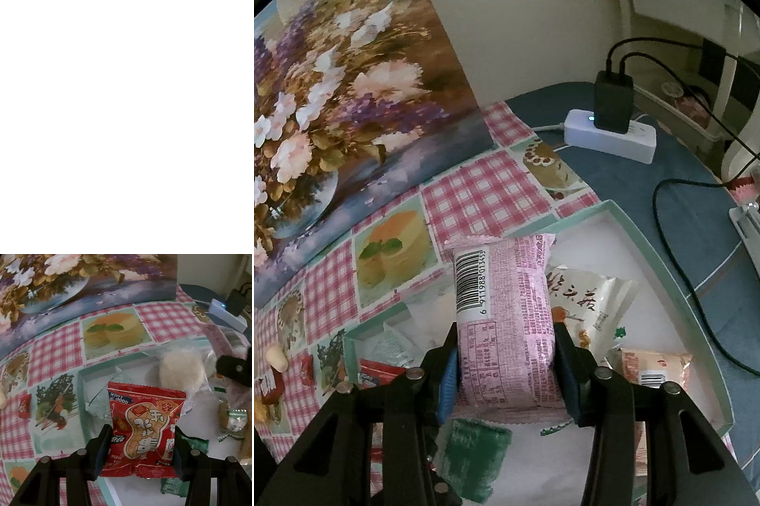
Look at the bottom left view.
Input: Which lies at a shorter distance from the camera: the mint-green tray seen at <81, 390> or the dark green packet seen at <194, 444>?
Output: dark green packet
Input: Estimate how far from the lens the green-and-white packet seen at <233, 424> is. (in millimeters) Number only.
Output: 122
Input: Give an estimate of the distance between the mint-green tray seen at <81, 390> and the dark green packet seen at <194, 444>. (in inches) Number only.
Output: 6.0
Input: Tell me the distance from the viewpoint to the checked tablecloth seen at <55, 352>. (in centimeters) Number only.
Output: 22.2
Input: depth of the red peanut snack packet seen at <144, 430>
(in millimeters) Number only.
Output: 86
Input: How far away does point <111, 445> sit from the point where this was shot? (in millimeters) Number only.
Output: 86
